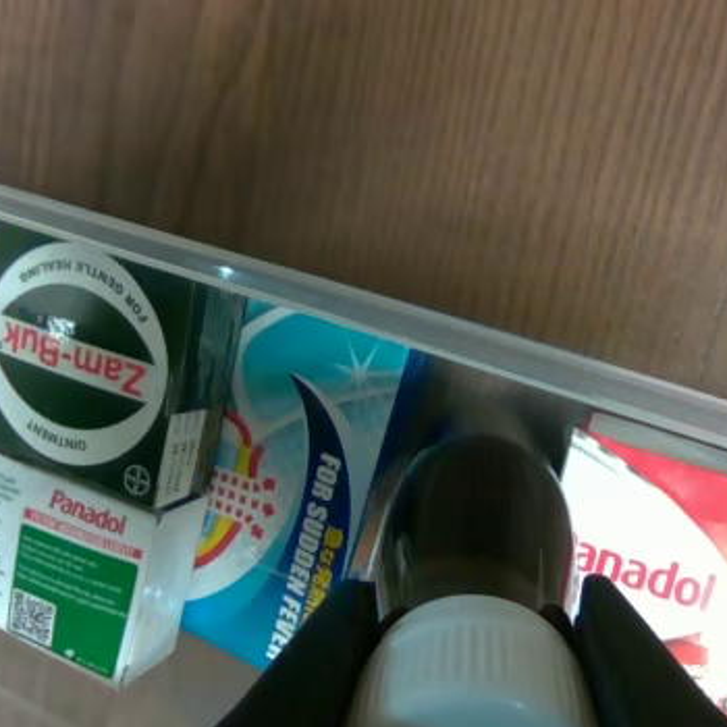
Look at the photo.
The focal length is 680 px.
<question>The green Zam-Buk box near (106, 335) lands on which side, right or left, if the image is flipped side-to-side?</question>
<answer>right</answer>
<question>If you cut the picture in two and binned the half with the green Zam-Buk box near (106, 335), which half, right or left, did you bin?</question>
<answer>left</answer>
